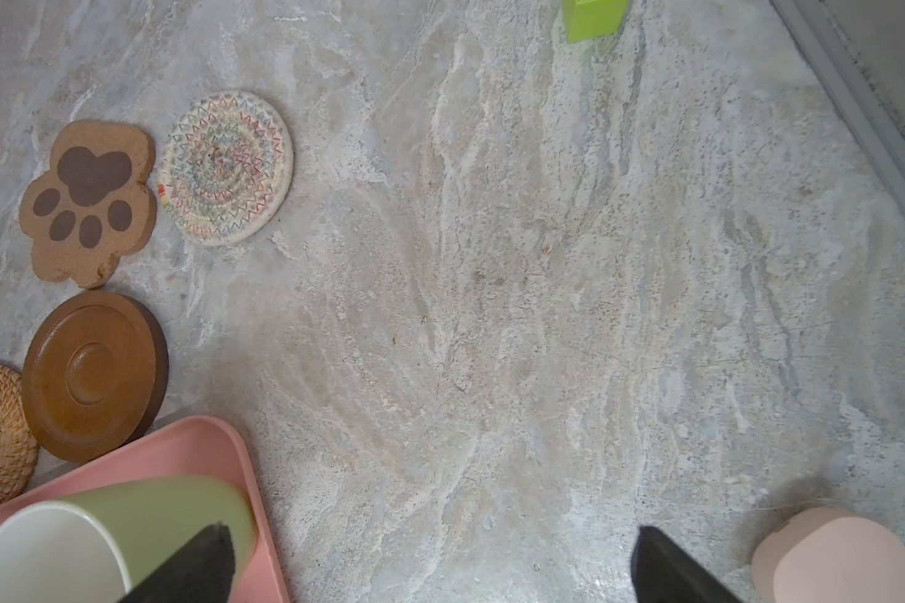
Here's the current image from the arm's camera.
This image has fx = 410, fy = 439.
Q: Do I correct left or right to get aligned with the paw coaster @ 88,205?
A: left
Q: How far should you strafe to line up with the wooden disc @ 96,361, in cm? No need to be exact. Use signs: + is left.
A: 24
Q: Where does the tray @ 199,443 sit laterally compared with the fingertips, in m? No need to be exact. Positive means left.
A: 0.15
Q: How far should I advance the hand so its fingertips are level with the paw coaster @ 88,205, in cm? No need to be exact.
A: 25
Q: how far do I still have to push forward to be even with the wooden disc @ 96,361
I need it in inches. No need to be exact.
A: 7
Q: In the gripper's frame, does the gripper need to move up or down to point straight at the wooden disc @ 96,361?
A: down
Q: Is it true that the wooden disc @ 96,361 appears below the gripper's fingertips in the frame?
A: no
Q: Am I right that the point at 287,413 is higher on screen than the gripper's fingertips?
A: yes
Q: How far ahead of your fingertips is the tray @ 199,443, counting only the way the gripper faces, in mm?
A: 144
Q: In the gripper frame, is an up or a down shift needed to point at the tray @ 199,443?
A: down
